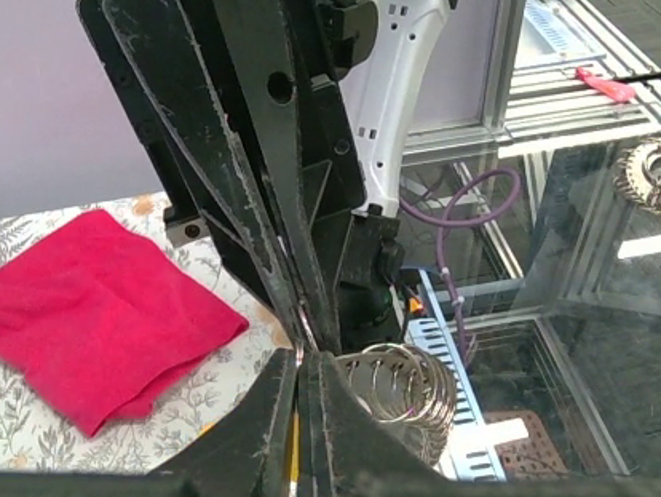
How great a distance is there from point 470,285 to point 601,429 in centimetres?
20.1

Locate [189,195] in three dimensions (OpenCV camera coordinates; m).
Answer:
(-0.053, -0.019, 0.231)

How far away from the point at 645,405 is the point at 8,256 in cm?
72.9

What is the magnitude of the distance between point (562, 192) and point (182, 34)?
27.23 inches

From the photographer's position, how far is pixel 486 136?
880 millimetres

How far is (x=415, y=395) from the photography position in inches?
6.97

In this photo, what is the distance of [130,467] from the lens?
547 mm

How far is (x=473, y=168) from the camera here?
0.84 meters

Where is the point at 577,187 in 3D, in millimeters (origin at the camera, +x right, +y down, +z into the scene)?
(309, -75, 792)

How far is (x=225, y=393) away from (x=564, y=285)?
0.38 metres

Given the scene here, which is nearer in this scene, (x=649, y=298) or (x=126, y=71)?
(x=126, y=71)

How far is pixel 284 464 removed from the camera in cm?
8.2

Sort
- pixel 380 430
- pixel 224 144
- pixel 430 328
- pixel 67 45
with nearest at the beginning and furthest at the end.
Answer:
pixel 380 430, pixel 224 144, pixel 430 328, pixel 67 45

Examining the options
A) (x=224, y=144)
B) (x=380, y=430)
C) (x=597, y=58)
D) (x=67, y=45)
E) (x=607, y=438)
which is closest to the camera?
(x=380, y=430)

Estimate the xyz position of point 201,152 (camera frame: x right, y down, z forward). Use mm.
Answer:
(-38, -28, 185)

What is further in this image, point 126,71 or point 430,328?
point 430,328

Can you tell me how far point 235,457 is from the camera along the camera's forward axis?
81mm

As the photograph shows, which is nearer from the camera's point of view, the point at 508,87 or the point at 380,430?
the point at 380,430

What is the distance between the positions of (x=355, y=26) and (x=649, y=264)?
51.4cm

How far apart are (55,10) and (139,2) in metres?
0.62

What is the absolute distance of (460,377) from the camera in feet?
1.96

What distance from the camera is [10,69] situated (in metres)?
0.74

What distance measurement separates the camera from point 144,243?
736 millimetres
